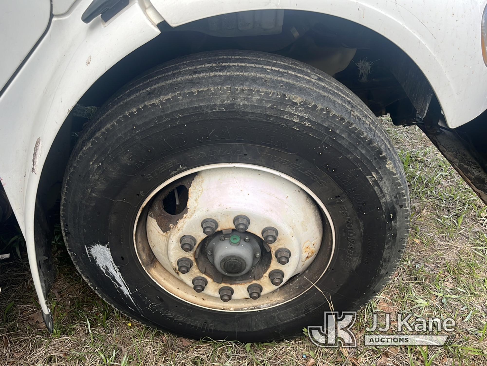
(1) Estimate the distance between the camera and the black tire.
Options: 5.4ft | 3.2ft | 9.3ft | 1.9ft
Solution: 5.4ft
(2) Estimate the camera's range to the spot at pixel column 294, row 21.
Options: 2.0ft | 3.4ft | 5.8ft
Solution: 5.8ft
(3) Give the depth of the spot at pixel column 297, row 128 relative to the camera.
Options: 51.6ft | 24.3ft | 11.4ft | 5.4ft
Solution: 5.4ft
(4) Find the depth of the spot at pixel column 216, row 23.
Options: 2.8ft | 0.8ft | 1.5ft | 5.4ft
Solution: 5.4ft
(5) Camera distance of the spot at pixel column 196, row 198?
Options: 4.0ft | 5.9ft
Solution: 5.9ft
